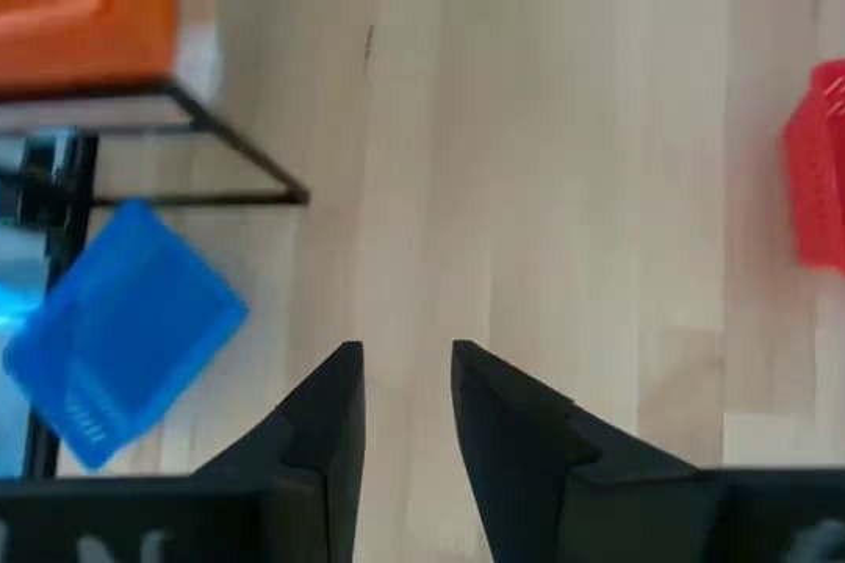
<question>I'm curious how wide the blue basket seen at x=140, y=315 is. Report lengths in cm. No need to be exact.</question>
<answer>About 14 cm</answer>
<question>What's the z-distance of the red basket seen at x=825, y=130 from the camera (cm)? No need to be exact.</question>
<answer>About 27 cm</answer>
<question>How far is the blue basket seen at x=140, y=315 located from the red basket seen at x=825, y=130 (cm)? No need to be exact.</question>
<answer>About 42 cm</answer>
